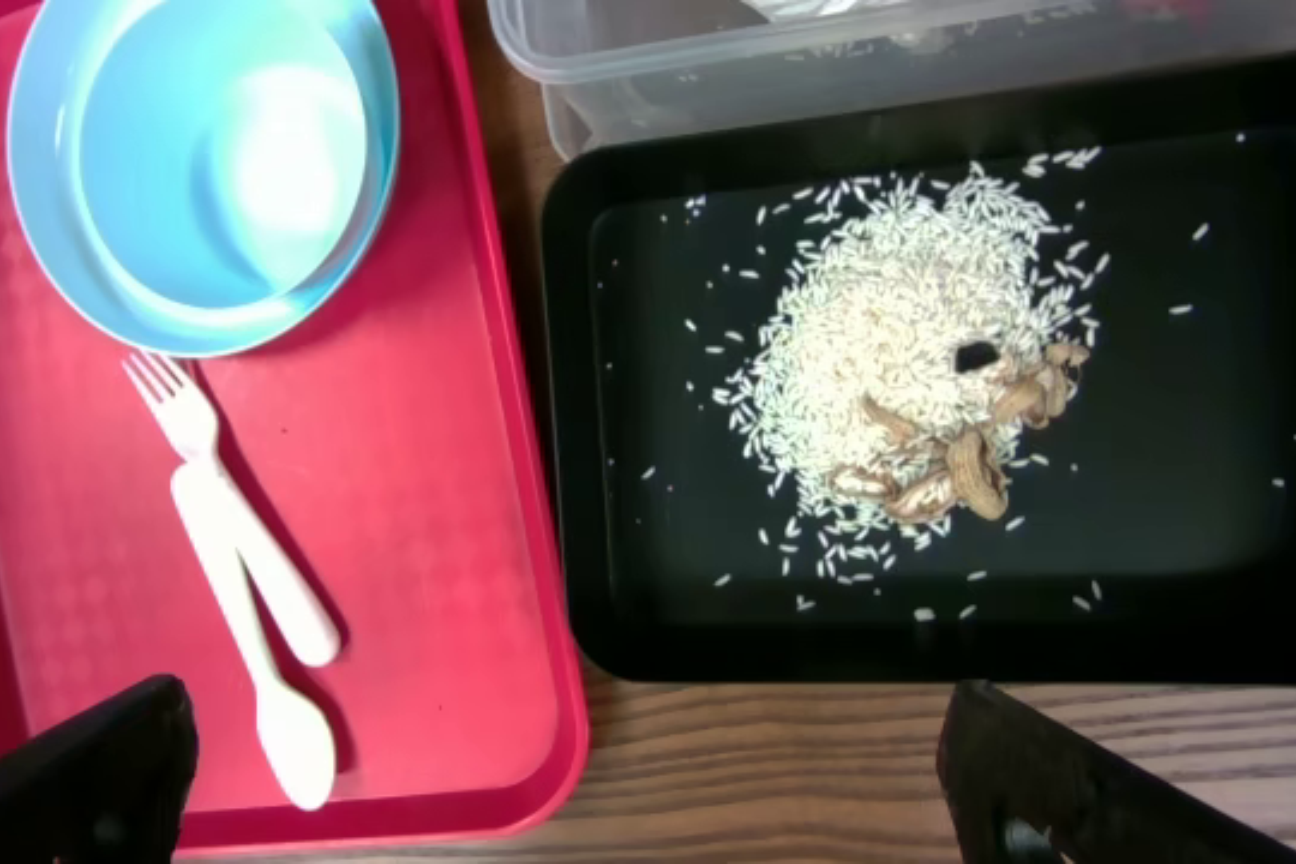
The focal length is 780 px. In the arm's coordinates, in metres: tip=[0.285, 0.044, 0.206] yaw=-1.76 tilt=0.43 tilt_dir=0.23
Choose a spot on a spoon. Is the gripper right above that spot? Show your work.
Spoon: at (294, 723)
Spot straight below the gripper: (670, 502)
Error right in the image ≈ -0.160 m
Error up in the image ≈ -0.101 m
Image right, in the arm's axes = (cos(yaw), sin(yaw)) = (cos(-1.76), sin(-1.76)) = (-0.188, -0.982)
Image up, in the arm's axes = (-sin(yaw), cos(yaw)) = (0.982, -0.188)
Move = error right × image right + error up × image up = -0.160 × (-0.188, -0.982) + (-0.101) × (0.982, -0.188) = (-0.069, 0.176) m
Goal = tip + move = (0.285, 0.044) + (-0.069, 0.176) = (0.216, 0.220) m
Distance to move = √((-0.069)² + 0.176²) = 0.189 m
Lined up (within 0.02 m)? 0.189 ≥ 0.02, so no
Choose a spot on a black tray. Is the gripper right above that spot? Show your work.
Black tray: at (1201, 418)
Spot straight below the gripper: (670, 502)
Error right in the image ≈ 0.180 m
Error up in the image ≈ 0.034 m
Image right, in the arm's axes = (cos(yaw), sin(yaw)) = (cos(-1.76), sin(-1.76)) = (-0.188, -0.982)
Image up, in the arm's axes = (-sin(yaw), cos(yaw)) = (0.982, -0.188)
Move = error right × image right + error up × image up = 0.180 × (-0.188, -0.982) + 0.034 × (0.982, -0.188) = (0.000, -0.183) m
Goal = tip + move = (0.285, 0.044) + (0.000, -0.183) = (0.285, -0.139) m
Distance to move = √(0.000² + (-0.183)²) = 0.183 m
Lined up (within 0.02 m)? 0.183 ≥ 0.02, so no
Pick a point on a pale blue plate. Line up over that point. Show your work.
Pale blue plate: at (202, 109)
Spot straight below the gripper: (670, 502)
Error right in the image ≈ -0.201 m
Error up in the image ≈ 0.163 m
Image right, in the arm's axes = (cos(yaw), sin(yaw)) = (cos(-1.76), sin(-1.76)) = (-0.188, -0.982)
Image up, in the arm's axes = (-sin(yaw), cos(yaw)) = (0.982, -0.188)
Move = error right × image right + error up × image up = -0.201 × (-0.188, -0.982) + 0.163 × (0.982, -0.188) = (0.198, 0.167) m
Goal = tip + move = (0.285, 0.044) + (0.198, 0.167) = (0.483, 0.211) m
Distance to move = √(0.198² + 0.167²) = 0.259 m
Lined up to begin with (within 0.02 m)? 0.259 ≥ 0.02, so no
